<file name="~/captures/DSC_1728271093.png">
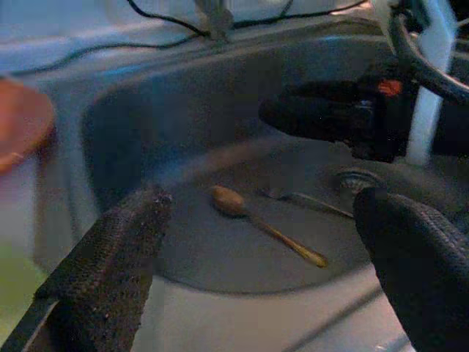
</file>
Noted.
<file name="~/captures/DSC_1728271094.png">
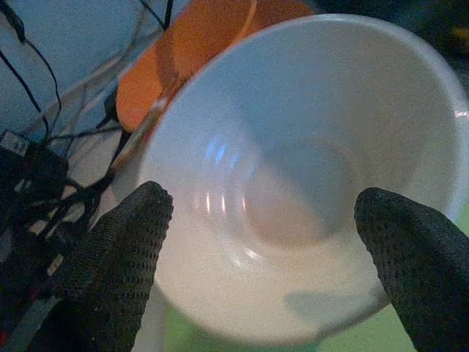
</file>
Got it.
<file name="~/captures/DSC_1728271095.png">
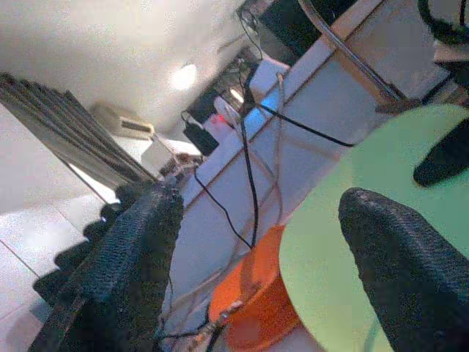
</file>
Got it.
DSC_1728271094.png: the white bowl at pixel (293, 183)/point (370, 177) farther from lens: the white bowl at pixel (293, 183)
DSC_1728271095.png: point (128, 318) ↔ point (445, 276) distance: 6.5 cm
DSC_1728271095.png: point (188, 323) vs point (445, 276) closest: point (445, 276)
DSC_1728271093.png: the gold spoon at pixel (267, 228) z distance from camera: 41.6 cm
